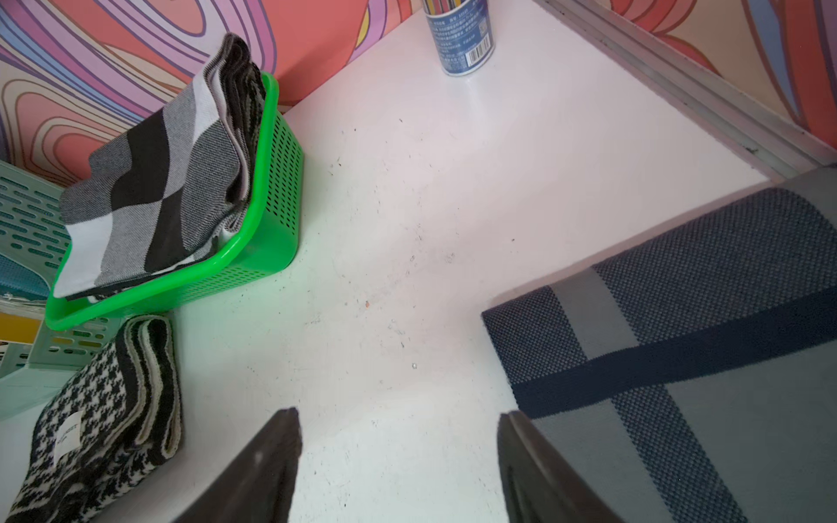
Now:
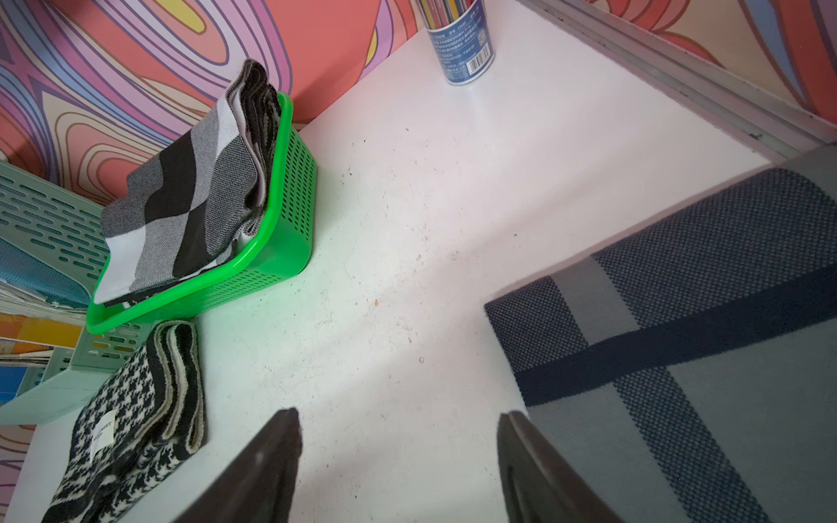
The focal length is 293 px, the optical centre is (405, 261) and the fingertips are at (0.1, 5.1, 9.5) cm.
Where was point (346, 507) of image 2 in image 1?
[335, 515]
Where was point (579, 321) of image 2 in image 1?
[578, 335]
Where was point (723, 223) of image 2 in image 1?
[724, 241]
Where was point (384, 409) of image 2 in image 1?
[375, 416]
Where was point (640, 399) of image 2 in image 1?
[637, 416]
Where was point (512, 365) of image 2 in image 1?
[510, 377]
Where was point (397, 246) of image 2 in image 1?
[389, 245]
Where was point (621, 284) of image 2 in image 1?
[622, 299]
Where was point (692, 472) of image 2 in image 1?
[686, 491]
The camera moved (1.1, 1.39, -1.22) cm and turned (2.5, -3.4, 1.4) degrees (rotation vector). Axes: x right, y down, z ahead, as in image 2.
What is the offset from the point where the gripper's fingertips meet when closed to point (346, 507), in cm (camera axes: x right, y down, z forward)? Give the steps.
Match in image 1: (335, 515)
Lens distortion: small
Without the rotation = (335, 515) rotated by (-2.5, 3.4, -1.4) degrees = (357, 537)
Parallax in y = 537 - 507 = 30 px
Pixels from centre = 537 - 261 = 276 px
Depth = (focal length × move down - pixels from centre × move ahead) / parallax = (293 × 1.39 - 276 × (-1.22)) / 30 = (407.27 - (-336.72)) / 30 = 743.99 / 30 = 24.8 cm
Right of the camera ≈ -5.0 cm
Down from the camera ≈ 19.4 cm
From the fingertips = (right, down, depth) - fingertips = (-5.0, 19.4, 24.8) - (0.1, 5.1, 9.5) = (-5.1, 14.3, 15.3) cm
Between the fingers? no
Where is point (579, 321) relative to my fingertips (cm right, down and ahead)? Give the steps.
Match in image 1: (578, 335)
Lens distortion: small
Without the rotation = (578, 335) rotated by (-2.5, 3.4, -1.4) degrees = (607, 347)
Parallax in x = 607 - 579 = 28 px
Pixels from centre = 607 - 405 = 202 px
Depth = (focal length × move right - pixels from centre × move ahead) / parallax = (293 × 1.1 - 202 × (-1.22)) / 28 = (322.3 - (-246.44)) / 28 = 568.74 / 28 = 20.3 cm
Right of the camera ≈ 12.1 cm
Down from the camera ≈ 3.9 cm
From the fingertips = (right, down, depth) - fingertips = (12.1, 3.9, 20.3) - (0.1, 5.1, 9.5) = (12.0, -1.2, 10.8) cm
Between the fingers? no
